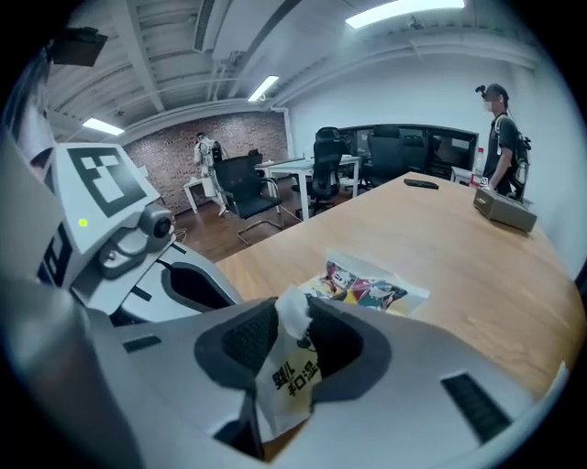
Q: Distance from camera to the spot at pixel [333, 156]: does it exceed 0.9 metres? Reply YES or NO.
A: YES
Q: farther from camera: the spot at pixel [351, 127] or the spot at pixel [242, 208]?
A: the spot at pixel [351, 127]
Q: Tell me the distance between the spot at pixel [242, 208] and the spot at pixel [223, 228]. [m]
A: 1.11 metres
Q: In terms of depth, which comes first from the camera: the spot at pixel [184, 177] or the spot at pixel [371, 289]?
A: the spot at pixel [371, 289]
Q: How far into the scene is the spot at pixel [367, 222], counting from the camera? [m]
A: 0.28 metres
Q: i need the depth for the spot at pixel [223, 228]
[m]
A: 2.25 metres
